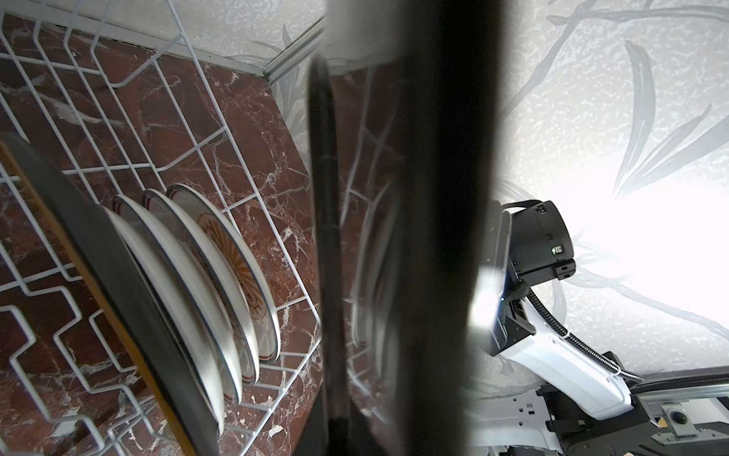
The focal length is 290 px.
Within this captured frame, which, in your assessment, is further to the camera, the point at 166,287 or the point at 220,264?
the point at 220,264

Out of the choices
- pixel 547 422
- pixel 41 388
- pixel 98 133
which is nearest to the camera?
pixel 41 388

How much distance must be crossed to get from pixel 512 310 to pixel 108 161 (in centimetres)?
49.3

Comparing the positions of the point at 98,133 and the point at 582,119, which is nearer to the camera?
the point at 98,133

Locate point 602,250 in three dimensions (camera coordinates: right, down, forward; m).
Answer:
(0.539, 0.049, 0.661)

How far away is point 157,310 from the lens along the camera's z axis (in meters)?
0.15

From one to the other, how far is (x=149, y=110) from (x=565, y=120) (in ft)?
2.48

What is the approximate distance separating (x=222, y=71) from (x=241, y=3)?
11.8cm

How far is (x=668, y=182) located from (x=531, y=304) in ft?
1.67

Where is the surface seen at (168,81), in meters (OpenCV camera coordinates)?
(-0.305, -0.213, 0.442)

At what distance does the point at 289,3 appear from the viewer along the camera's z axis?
566 millimetres

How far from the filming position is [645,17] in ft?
1.77

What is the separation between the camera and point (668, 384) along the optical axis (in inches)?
26.38

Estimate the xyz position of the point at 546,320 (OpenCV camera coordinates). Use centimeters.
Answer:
(22.2, 10.6, 35.4)

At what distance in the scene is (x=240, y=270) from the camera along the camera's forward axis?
230mm

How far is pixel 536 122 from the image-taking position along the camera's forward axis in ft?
2.06

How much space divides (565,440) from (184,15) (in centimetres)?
83.5

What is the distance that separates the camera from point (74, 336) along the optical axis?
25.8 centimetres

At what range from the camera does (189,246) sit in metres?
0.20

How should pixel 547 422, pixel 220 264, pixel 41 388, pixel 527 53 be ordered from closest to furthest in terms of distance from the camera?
1. pixel 220 264
2. pixel 41 388
3. pixel 547 422
4. pixel 527 53

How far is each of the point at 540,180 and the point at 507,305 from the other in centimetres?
45.0

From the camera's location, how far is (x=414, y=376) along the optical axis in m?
0.07

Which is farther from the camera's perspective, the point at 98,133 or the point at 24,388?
the point at 98,133
